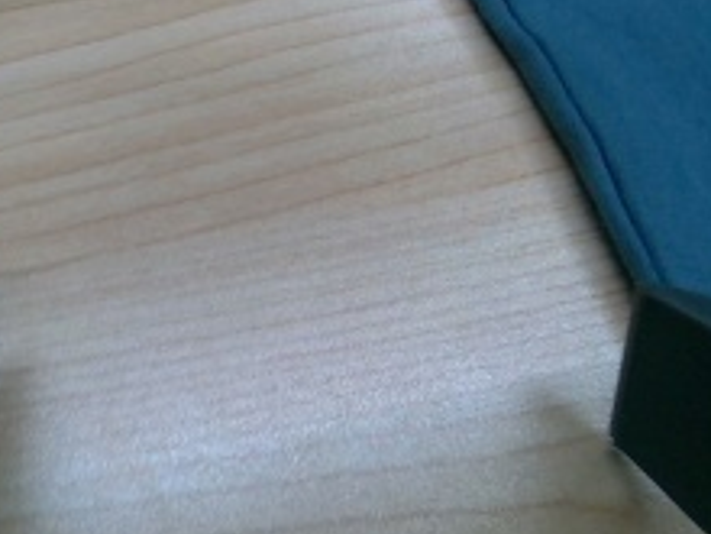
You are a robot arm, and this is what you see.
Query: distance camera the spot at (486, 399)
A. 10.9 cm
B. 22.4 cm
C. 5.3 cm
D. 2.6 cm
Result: A
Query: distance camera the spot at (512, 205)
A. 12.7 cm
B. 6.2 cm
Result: A
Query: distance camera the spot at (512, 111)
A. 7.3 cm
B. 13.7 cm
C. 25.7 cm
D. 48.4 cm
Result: B
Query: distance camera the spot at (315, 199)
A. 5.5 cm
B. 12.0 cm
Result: B
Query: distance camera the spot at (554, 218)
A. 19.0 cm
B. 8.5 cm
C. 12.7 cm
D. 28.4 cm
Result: C
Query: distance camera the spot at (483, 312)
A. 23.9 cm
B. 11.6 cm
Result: B
